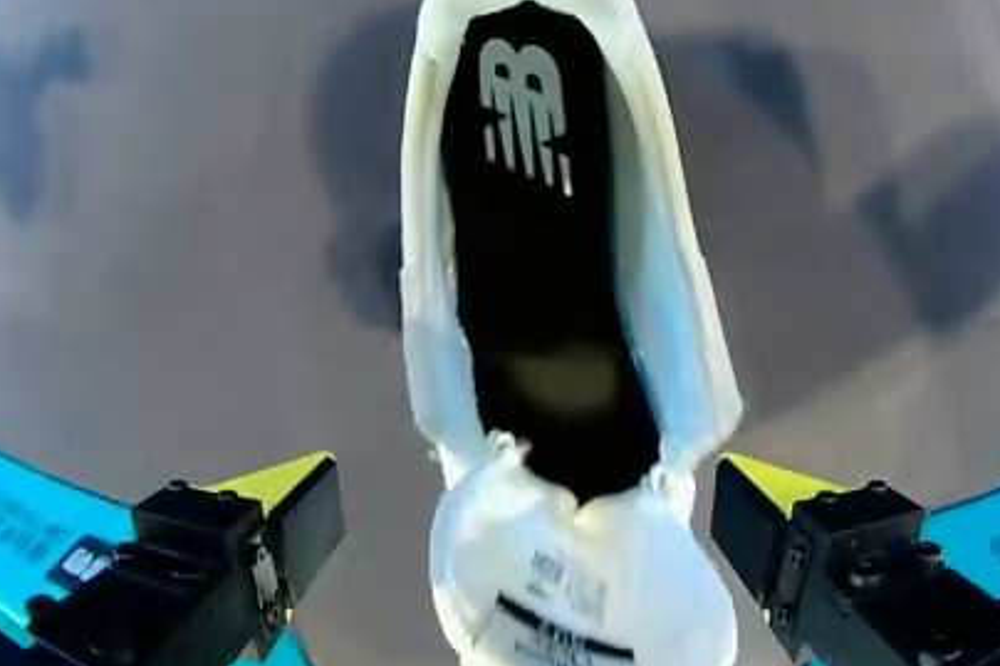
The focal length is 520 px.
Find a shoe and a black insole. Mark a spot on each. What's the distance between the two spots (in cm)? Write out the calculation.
Shoe: at (570, 201), depth ≈ 18.2 cm
Black insole: at (525, 139), depth ≈ 17.8 cm
Offset in the image plane ≈ 2.6 cm
Depth offset = 18.2 − 17.8 = 0.4 cm
Total distance = √(offset in the image plane² + depth offset²) = √(2.6² + 0.4²) = 2.6 cm
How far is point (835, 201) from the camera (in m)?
0.217
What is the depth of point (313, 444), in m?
0.250
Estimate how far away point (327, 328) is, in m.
0.235
